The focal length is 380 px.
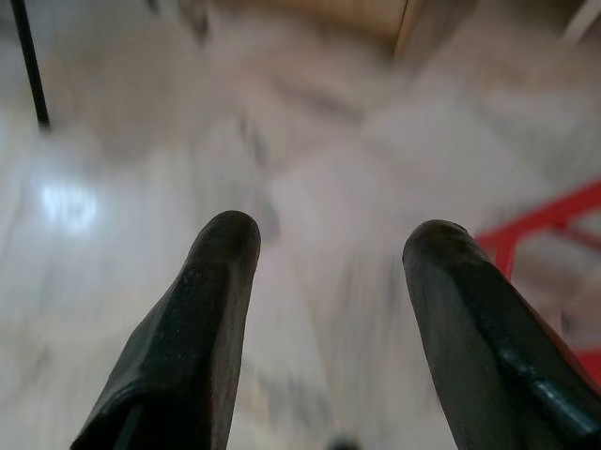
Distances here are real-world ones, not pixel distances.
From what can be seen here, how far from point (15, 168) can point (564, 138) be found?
1.232 metres

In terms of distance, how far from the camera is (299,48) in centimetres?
93.1

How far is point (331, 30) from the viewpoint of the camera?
94.8cm

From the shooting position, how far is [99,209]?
2.645ft

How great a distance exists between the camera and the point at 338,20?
0.861 meters

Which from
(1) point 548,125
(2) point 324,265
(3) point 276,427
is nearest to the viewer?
(3) point 276,427

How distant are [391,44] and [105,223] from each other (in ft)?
2.477

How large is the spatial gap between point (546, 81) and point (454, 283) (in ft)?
3.445

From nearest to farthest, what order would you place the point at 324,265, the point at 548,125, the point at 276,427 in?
the point at 276,427 < the point at 324,265 < the point at 548,125

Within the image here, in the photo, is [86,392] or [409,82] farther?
[409,82]

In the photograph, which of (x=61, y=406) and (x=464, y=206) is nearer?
(x=61, y=406)

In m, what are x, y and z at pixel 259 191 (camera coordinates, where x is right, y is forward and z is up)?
(-0.091, 0.813, 0.072)

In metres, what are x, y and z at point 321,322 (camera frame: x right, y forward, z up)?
(0.035, 0.705, -0.181)

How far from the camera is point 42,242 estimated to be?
2.561 ft

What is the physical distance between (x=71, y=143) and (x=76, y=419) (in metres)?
0.576

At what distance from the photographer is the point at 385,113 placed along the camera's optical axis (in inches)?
34.13

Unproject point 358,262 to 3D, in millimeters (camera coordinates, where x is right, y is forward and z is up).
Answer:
(110, 755, -74)

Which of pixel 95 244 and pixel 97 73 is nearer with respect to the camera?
pixel 95 244

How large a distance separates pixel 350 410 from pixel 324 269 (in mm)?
254

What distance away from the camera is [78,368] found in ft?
2.233

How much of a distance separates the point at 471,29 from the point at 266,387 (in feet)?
3.165

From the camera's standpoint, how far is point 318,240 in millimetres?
775

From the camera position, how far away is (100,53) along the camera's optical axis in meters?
0.940
